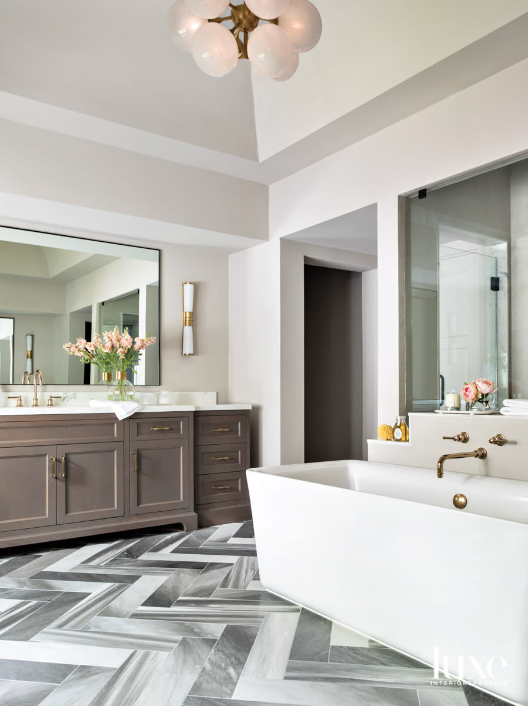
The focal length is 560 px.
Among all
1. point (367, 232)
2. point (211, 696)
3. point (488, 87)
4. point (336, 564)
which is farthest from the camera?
point (367, 232)

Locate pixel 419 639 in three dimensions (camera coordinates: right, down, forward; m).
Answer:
(0.56, 1.02, 2.00)

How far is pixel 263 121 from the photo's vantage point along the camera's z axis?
381 centimetres

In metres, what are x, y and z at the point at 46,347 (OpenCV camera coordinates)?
(-1.54, -0.04, 3.96)

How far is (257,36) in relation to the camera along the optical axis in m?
2.08

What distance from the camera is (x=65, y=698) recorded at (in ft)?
6.07

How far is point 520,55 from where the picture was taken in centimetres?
264

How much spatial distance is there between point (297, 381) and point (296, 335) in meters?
0.36

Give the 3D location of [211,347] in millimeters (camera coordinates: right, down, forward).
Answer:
(-451, -43, 4797)

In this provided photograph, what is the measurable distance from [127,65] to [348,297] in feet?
10.1

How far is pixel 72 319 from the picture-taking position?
4035 millimetres

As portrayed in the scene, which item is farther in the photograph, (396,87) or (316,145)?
(316,145)

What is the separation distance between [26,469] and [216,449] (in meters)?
1.35

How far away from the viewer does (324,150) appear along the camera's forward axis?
381 centimetres

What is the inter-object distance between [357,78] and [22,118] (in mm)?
1981

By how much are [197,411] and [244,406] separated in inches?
15.8

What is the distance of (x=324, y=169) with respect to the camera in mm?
3941

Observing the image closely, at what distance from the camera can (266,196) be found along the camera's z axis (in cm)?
451

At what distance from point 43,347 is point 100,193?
1148mm

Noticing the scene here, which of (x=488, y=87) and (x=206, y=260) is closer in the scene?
(x=488, y=87)

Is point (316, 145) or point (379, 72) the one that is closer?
point (379, 72)

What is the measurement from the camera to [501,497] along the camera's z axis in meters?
2.40

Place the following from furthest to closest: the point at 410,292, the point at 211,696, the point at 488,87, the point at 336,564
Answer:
the point at 410,292 → the point at 488,87 → the point at 336,564 → the point at 211,696
